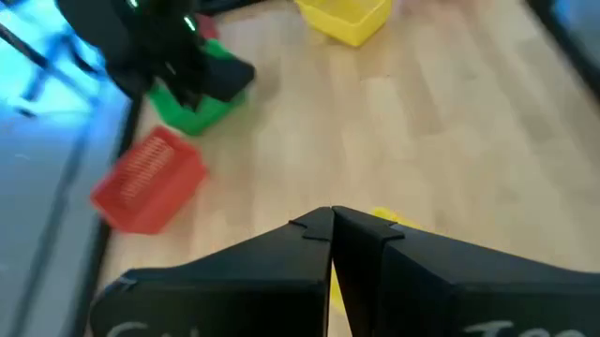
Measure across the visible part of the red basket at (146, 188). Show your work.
Real size ≈ 12.2 cm
Opposite edges: (121, 158), (177, 209)
Size in pixels = √((177 - 121)² + (209 - 158)²) = 76 px
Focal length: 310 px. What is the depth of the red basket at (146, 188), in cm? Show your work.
Distance from the camera = focal length × real size / size in pixels = 310 × 12.2 / 76 = 49.8 cm
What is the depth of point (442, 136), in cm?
42.5
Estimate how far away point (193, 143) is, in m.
0.537
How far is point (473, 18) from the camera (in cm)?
52.2
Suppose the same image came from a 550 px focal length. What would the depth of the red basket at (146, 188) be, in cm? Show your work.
Distance from the camera = focal length × real size / size in pixels = 550 × 12.2 / 76 = 88.3 cm
